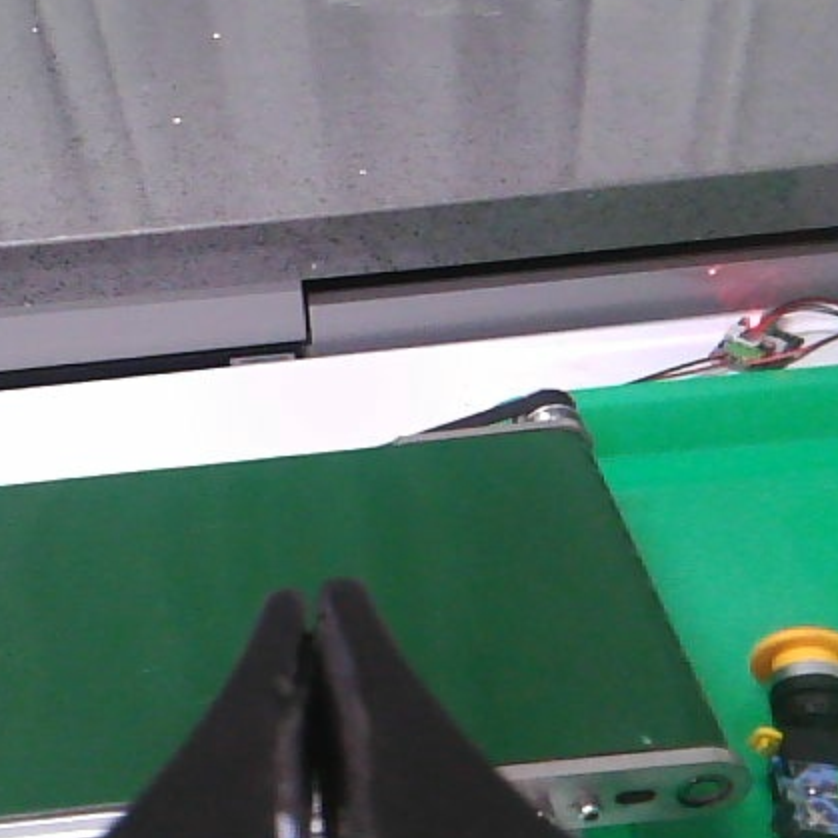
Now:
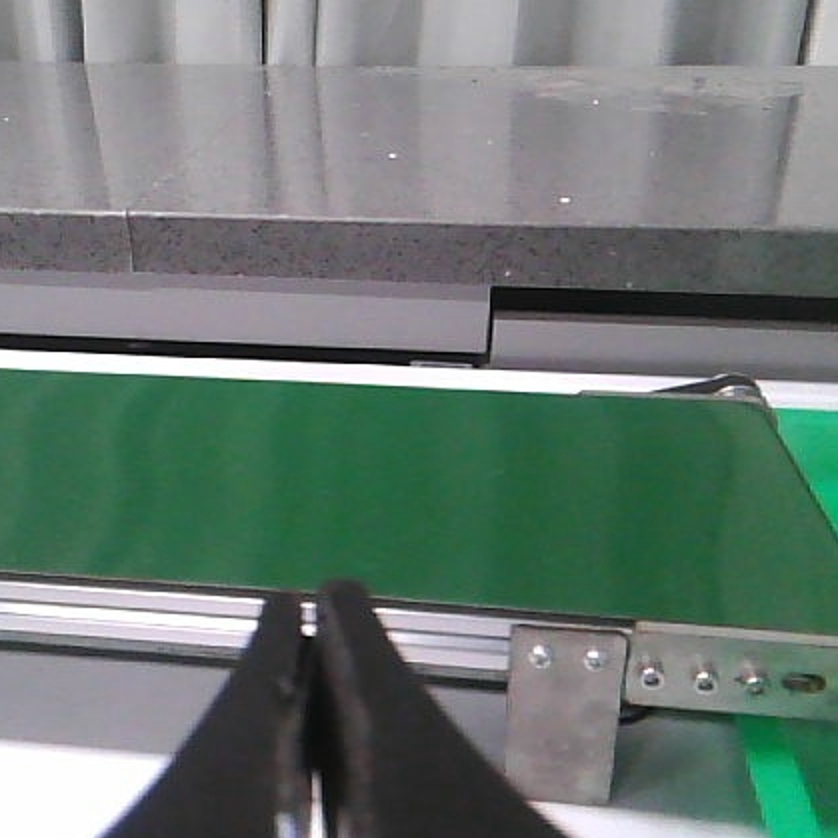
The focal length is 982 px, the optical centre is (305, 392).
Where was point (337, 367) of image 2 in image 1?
[152, 379]
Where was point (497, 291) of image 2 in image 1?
[306, 283]
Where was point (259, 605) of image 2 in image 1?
[78, 820]
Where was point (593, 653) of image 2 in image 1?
hidden
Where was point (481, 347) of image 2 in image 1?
[300, 334]
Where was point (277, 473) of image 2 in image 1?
[84, 618]
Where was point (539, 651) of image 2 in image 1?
hidden
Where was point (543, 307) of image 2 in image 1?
[356, 283]
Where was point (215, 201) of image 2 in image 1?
out of view
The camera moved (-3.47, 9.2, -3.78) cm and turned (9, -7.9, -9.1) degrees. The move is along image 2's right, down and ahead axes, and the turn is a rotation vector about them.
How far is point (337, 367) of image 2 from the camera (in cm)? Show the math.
Match in image 1: (152, 379)
Lens distortion: small
Corrected for the turn = (152, 379) rotated by (-9, 7.9, 9.1) degrees = (279, 520)
Parallax in y = 520 - 367 = 153 px
Pixels from centre = 520 - 392 = 128 px
Depth = (focal length * move down - pixels from centre * move ahead) / parallax = (982 * 9.2 - 128 * (-3.78)) / 153 = (9034.4 - (-483.84)) / 153 = 9518.24 / 153 = 62.2 cm
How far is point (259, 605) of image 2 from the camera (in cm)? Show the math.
Match in image 1: (78, 820)
Lens distortion: small
Corrected for the turn = (78, 820) rotated by (-9, 7.9, 9.1) degrees = (124, 968)
Parallax in y = 968 - 605 = 363 px
Pixels from centre = 968 - 392 = 576 px
Depth = (focal length * move down - pixels from centre * move ahead) / parallax = (982 * 9.2 - 576 * (-3.78)) / 363 = (9034.4 - (-2177.28)) / 363 = 11211.68 / 363 = 30.9 cm
